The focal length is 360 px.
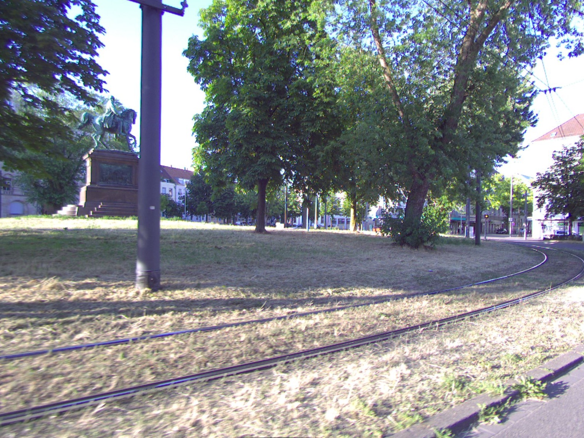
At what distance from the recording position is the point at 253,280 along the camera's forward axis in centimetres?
786

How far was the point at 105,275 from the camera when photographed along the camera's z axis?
7431 millimetres

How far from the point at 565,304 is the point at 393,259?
5.53 meters

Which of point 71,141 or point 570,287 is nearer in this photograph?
point 71,141

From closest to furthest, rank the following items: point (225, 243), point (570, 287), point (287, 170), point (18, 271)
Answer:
point (18, 271) → point (570, 287) → point (225, 243) → point (287, 170)

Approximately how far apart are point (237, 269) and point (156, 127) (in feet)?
12.6

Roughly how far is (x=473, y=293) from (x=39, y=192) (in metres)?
54.9

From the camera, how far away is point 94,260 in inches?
348

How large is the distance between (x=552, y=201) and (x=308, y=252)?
44.8m

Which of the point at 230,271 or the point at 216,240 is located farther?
the point at 216,240

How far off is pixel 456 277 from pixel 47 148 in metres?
11.7

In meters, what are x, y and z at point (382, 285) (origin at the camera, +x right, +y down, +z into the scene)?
(2.14, 1.52, 8.59)

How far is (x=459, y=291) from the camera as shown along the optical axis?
831 centimetres

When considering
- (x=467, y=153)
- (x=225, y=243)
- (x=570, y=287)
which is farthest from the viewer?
(x=467, y=153)

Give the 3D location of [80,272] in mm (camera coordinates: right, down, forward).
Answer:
(-4467, 1077, 7446)

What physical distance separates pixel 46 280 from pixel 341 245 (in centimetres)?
1174

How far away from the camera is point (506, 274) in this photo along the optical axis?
1127 cm

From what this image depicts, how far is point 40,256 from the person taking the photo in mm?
8954

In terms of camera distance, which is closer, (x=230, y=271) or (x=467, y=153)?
(x=230, y=271)

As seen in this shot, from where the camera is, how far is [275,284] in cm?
770

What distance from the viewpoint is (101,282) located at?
22.2ft

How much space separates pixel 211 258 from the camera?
32.6 feet

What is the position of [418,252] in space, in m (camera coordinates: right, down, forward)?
(5.24, 1.34, 15.02)
